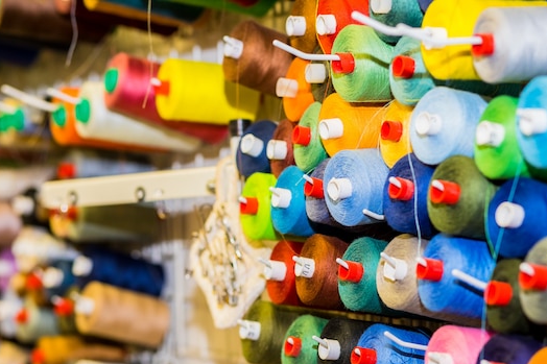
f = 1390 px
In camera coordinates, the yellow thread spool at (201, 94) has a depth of 1.31 metres.
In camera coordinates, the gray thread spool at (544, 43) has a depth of 0.92 metres.
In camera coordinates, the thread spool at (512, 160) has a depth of 0.94 metres.
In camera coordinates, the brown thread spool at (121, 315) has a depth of 1.49 metres.
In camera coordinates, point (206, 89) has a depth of 1.31 metres.
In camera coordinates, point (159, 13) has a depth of 1.39 metres.
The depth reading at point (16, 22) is 1.51 metres.
